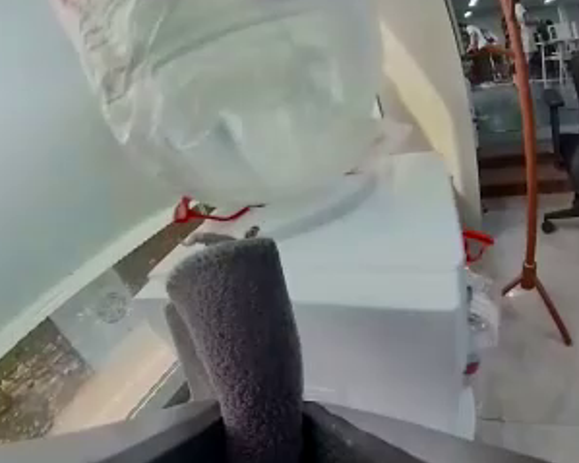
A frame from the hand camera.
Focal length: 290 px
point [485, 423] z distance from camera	72.3 centimeters
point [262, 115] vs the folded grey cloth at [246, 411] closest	the folded grey cloth at [246, 411]
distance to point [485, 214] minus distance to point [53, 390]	120.0 centimeters
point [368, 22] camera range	17.5 centimeters
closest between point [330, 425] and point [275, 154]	point [330, 425]
